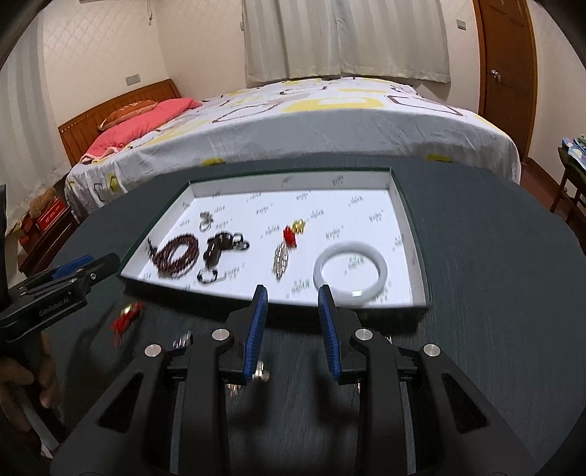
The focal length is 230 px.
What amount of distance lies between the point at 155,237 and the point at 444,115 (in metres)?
0.63

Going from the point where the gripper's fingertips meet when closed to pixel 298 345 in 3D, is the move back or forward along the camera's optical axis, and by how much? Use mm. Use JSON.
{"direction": "forward", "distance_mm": 35}

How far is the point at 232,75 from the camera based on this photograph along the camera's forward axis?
1586mm

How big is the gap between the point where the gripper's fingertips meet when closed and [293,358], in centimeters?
6.4

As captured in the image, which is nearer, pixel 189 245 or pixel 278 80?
pixel 189 245

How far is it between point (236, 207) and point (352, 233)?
0.17 m

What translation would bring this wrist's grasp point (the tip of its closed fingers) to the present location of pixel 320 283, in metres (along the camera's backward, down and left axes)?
(-0.067, 0.006, -0.023)

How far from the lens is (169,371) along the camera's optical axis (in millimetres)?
61

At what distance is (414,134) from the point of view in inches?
16.09

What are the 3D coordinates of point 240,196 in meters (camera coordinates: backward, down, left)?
(-0.344, -0.062, 0.083)

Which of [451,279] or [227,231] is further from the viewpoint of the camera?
[227,231]

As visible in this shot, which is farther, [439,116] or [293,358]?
[439,116]

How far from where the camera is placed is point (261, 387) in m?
0.14

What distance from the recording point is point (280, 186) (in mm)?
330

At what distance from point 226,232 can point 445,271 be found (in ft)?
0.81

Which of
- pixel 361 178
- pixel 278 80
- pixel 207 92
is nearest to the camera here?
pixel 361 178

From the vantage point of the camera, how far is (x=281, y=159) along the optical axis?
1.629ft

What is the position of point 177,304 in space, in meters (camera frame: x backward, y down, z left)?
(-0.207, 0.072, 0.121)

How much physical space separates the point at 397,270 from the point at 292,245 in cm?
11.3

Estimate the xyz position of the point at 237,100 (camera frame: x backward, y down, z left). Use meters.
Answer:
(-1.048, -0.744, 0.306)

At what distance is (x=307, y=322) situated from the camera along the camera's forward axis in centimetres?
17.4

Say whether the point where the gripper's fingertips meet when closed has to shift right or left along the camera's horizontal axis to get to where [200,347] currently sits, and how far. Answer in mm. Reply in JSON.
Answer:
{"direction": "left", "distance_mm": 34}

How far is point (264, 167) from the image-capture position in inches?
18.55

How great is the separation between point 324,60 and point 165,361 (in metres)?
1.87

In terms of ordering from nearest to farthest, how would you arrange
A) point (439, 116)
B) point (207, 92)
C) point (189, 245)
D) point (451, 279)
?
point (451, 279) < point (189, 245) < point (439, 116) < point (207, 92)

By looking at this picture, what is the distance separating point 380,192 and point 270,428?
0.30 meters

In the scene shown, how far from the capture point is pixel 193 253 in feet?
0.83
